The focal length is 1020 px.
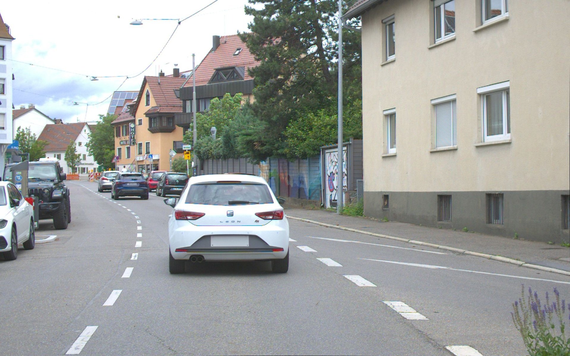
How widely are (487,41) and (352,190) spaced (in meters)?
12.3

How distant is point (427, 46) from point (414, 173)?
3.76 metres

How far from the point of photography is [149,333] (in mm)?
9405

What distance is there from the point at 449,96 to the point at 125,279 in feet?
49.6

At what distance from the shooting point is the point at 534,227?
889 inches

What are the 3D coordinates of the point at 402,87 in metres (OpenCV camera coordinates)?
(3.61, -2.63, 30.87)

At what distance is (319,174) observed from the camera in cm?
4090

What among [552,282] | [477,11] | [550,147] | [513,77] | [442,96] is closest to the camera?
[552,282]

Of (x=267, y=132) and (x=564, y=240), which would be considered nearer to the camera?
(x=564, y=240)

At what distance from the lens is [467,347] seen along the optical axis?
8.79 metres

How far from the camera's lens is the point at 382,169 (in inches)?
1287

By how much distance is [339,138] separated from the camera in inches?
1534

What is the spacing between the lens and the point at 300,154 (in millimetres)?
40600

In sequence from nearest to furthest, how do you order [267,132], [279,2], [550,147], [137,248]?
1. [137,248]
2. [550,147]
3. [279,2]
4. [267,132]

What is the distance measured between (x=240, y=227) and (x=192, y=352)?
5214 millimetres

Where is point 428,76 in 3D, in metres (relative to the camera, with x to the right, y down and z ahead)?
(4.10, -2.75, 28.73)

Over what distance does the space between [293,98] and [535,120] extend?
19580mm

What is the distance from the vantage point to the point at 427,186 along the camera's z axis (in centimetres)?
2889

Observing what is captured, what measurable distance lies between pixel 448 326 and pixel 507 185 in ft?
47.2

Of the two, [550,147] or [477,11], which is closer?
[550,147]

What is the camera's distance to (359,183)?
118 ft

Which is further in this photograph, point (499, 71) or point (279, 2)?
point (279, 2)

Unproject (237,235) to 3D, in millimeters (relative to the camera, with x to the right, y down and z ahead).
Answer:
(-617, 822, 13646)
